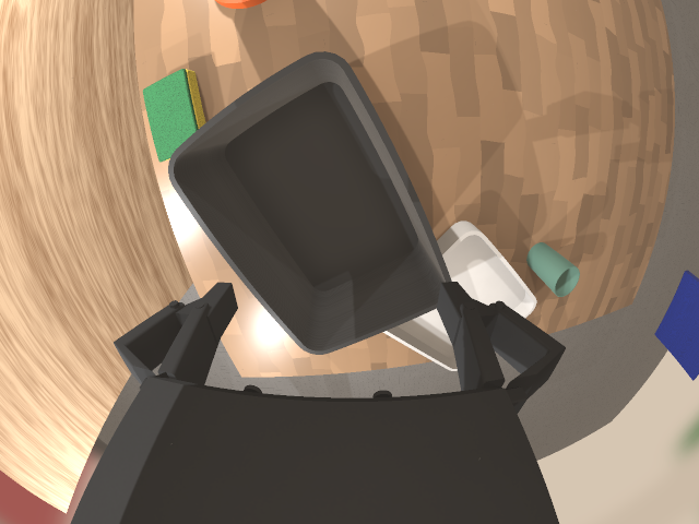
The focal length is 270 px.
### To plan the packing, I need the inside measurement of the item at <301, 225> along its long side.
0.211 m

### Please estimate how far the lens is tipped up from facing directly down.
29°

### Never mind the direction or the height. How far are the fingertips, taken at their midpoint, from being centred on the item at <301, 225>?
0.015 m

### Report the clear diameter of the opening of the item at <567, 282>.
0.043 m

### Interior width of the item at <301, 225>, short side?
0.142 m

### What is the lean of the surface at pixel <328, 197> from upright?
90°

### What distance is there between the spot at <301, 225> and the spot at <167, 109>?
0.200 m

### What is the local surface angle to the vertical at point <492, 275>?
90°

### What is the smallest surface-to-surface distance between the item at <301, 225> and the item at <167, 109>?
0.016 m

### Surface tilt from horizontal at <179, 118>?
0°

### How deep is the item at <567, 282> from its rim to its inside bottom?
0.068 m

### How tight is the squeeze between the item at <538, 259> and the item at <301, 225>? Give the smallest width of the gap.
0.167 m

